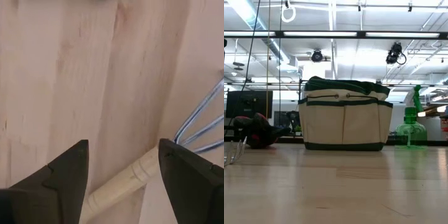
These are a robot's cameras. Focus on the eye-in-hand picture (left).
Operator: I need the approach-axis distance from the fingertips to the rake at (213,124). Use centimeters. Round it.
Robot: Estimated 3cm.
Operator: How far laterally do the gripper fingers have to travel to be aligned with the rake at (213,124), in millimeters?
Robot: It's 63mm to the right.
